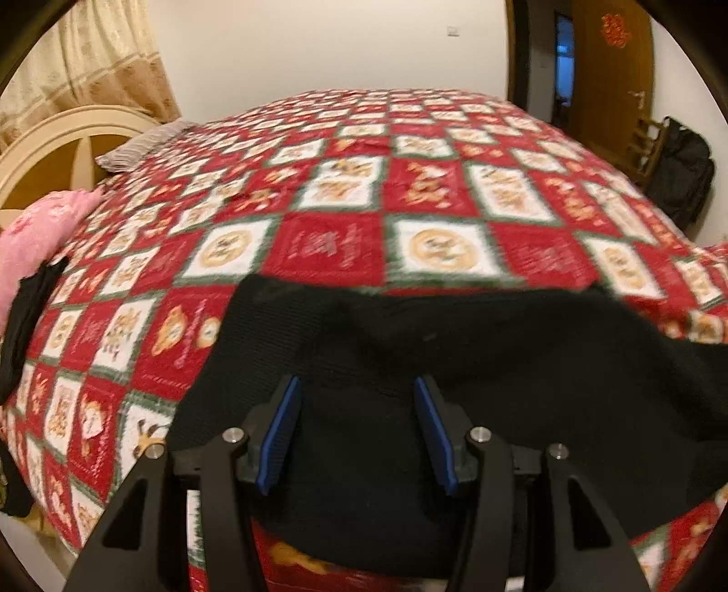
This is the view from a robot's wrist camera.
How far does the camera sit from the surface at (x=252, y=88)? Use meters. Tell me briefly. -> The surface at (x=252, y=88) has a depth from the camera of 1.360 m.
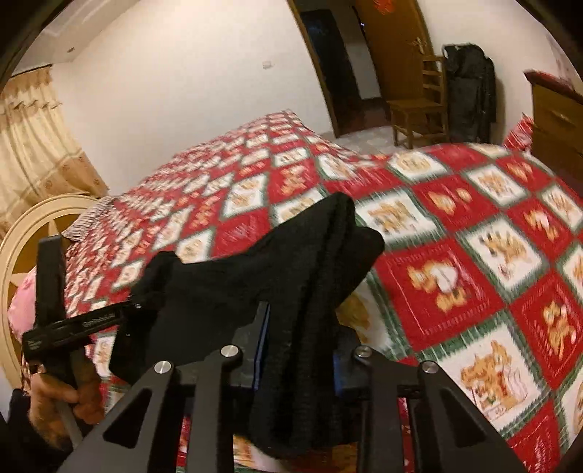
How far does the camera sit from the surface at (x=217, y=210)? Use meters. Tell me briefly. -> The surface at (x=217, y=210) has a depth from the camera of 0.399 m.
